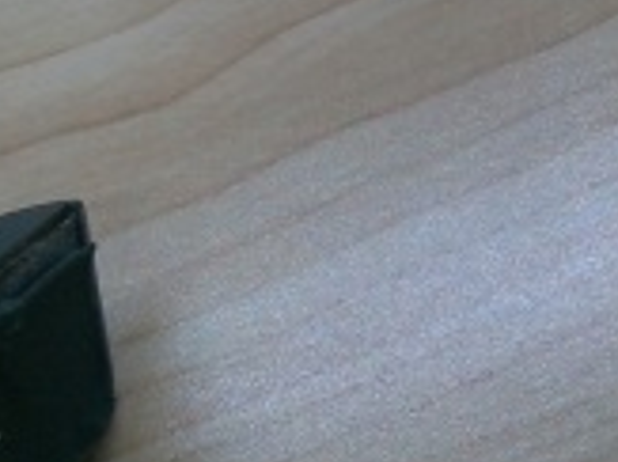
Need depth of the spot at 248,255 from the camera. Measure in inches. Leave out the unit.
4.3
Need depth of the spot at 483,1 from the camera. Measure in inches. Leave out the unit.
4.7
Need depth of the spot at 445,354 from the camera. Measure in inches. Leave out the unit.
4.0
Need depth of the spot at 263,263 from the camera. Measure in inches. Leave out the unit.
4.3
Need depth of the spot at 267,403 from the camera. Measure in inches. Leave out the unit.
4.1
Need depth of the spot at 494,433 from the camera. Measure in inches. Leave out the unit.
3.8
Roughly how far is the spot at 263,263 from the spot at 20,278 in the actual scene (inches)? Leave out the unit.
1.4
